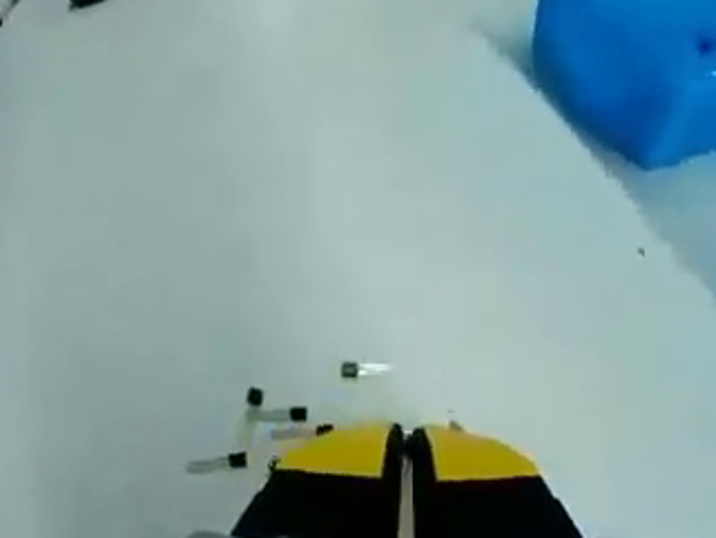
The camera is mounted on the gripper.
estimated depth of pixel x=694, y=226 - 15.7 cm
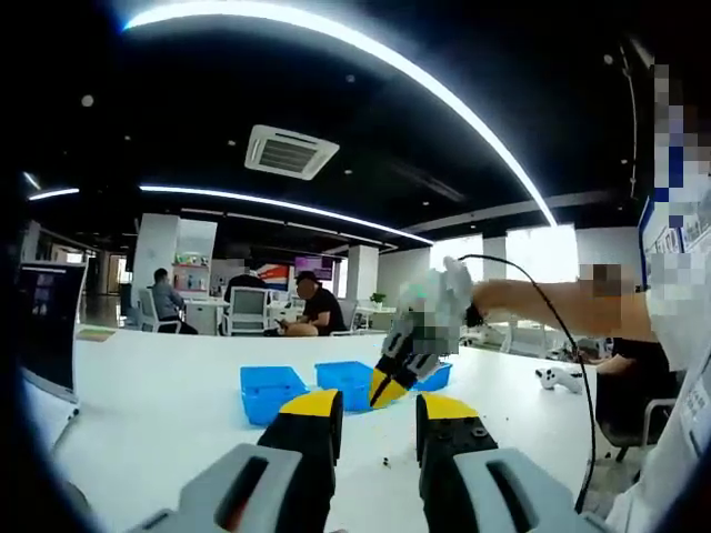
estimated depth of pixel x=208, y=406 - 31.5 cm
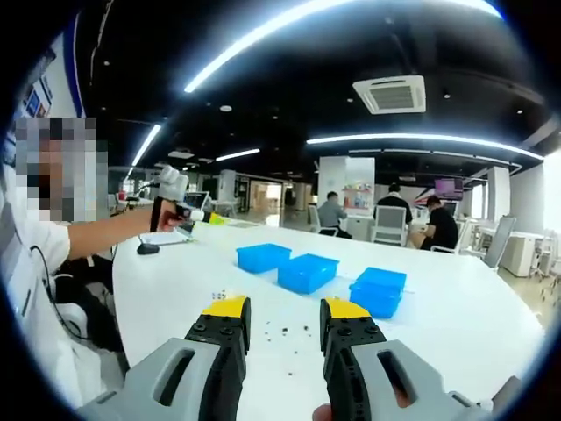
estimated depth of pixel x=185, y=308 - 31.0 cm
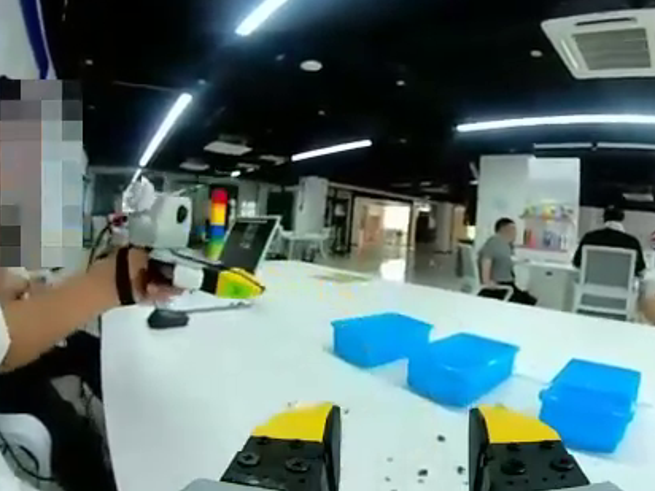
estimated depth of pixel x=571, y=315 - 82.9 cm
